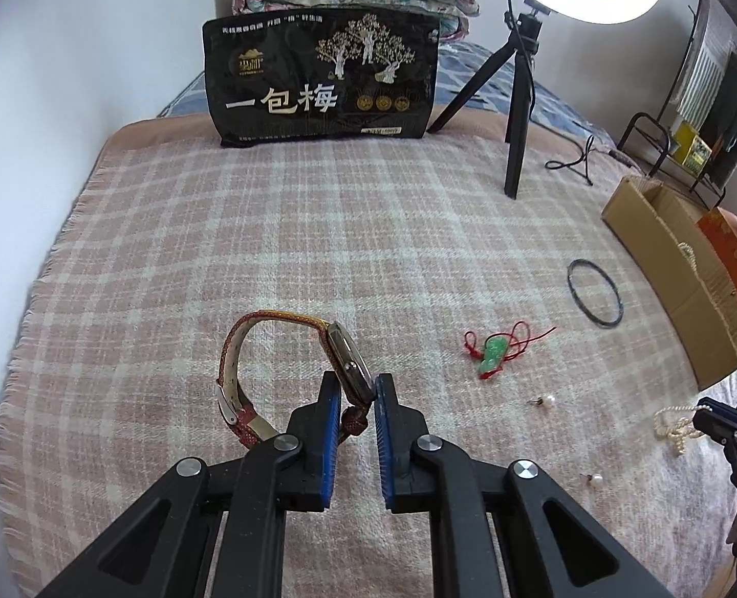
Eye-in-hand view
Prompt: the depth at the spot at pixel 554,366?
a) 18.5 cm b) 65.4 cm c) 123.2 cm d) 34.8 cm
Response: a

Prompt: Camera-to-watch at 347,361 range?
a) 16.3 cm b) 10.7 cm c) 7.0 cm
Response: b

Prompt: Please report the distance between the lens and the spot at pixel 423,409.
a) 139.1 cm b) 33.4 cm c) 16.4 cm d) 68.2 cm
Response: c

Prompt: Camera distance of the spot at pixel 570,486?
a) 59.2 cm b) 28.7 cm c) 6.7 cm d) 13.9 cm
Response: d

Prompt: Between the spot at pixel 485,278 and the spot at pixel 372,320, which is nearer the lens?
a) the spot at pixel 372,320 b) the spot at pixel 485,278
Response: a

